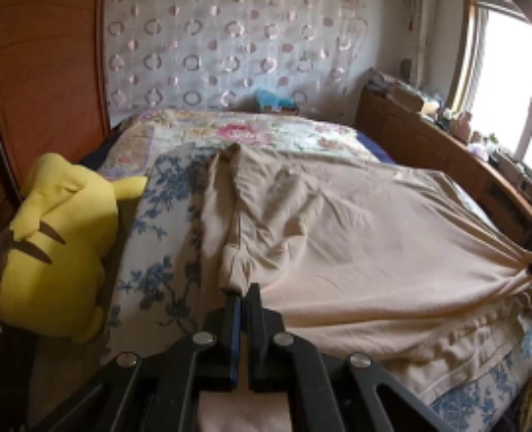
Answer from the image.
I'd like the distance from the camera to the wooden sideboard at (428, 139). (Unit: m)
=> 1.432 m
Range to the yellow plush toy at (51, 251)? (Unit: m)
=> 0.286 m
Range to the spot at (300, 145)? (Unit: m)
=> 1.159 m
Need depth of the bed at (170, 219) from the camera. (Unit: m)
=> 0.240 m
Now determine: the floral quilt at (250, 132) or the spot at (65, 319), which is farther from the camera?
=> the floral quilt at (250, 132)
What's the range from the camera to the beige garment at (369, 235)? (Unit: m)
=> 0.257 m
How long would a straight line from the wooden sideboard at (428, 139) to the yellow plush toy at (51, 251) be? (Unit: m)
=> 2.013 m
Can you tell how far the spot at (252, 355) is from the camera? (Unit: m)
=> 0.074 m
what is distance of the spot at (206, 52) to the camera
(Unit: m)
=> 1.627 m
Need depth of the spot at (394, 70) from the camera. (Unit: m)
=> 1.972 m
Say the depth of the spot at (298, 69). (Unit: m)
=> 1.867 m
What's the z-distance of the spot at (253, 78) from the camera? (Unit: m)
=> 1.866 m
